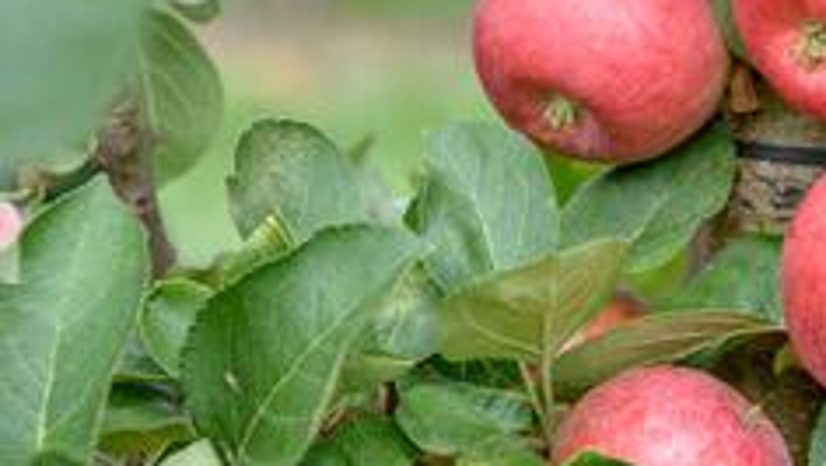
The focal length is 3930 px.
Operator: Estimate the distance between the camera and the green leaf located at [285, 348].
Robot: roughly 972 mm
